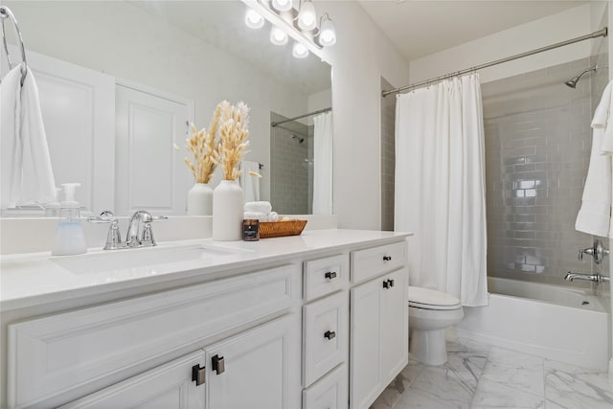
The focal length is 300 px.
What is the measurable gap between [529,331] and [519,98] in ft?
6.54

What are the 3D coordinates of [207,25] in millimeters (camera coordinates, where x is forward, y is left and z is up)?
(1364, 453, 819)

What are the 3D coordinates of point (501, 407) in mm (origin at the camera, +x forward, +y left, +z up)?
(1490, -974, -1014)

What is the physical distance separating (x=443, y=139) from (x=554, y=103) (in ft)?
3.67

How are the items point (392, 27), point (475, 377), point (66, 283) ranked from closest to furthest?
point (66, 283)
point (475, 377)
point (392, 27)

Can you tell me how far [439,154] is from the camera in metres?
2.40

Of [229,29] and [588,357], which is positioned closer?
[229,29]

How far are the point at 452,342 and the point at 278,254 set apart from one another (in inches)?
80.0

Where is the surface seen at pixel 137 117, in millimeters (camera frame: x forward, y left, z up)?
(1126, 638, 329)

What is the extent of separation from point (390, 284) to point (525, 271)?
6.48 feet

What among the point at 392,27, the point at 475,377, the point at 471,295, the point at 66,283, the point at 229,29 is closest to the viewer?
the point at 66,283

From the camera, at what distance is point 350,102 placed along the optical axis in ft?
7.26

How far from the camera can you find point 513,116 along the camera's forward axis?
2758 millimetres

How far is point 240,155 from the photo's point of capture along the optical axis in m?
1.26

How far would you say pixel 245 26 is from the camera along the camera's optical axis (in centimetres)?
154

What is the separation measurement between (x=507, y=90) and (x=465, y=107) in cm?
85

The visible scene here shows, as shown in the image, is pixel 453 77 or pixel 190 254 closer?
pixel 190 254

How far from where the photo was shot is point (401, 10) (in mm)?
2367

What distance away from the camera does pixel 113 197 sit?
1059 mm

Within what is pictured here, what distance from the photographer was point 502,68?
2.77m

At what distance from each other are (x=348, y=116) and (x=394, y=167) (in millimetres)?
923

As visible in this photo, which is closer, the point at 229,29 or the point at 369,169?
the point at 229,29

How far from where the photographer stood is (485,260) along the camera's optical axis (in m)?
2.21
